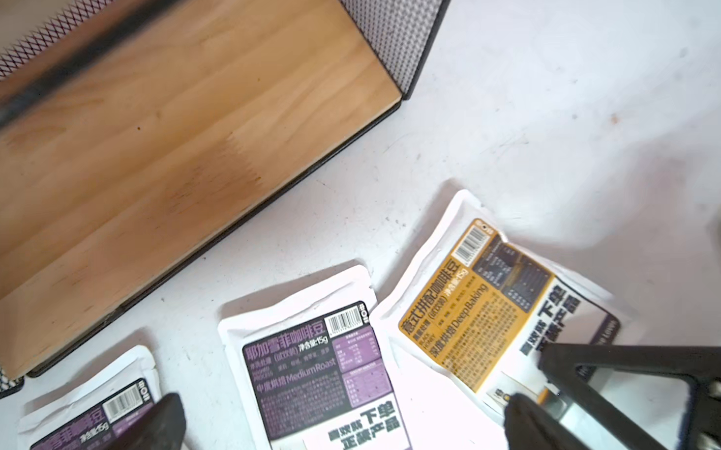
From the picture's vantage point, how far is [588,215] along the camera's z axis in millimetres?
223

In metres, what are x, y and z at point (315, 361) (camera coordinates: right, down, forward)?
(-0.028, 0.078, 0.200)

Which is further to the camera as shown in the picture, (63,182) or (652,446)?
(63,182)

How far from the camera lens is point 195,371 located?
0.20 metres

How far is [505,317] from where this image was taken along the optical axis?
0.20 metres

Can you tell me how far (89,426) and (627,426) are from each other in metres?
0.29

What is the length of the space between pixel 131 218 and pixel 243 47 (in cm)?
11.8

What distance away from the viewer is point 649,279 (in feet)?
0.73

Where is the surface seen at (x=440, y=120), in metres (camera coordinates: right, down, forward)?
(0.052, -0.064, 0.221)

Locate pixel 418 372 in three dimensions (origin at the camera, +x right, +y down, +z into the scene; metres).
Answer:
(0.035, 0.086, 0.208)

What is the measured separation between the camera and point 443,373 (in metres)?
0.20

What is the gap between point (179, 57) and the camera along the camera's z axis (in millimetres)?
196

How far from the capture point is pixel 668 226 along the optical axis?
0.23 m

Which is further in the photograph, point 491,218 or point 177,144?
point 491,218

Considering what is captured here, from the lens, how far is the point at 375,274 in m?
0.21

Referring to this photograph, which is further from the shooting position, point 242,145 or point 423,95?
point 423,95

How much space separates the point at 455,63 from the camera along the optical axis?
22.5 centimetres

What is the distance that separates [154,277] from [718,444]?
28.3 cm

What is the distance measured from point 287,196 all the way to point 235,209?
3.4 centimetres

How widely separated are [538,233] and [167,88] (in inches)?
9.74

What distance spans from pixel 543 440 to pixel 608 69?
0.24 m
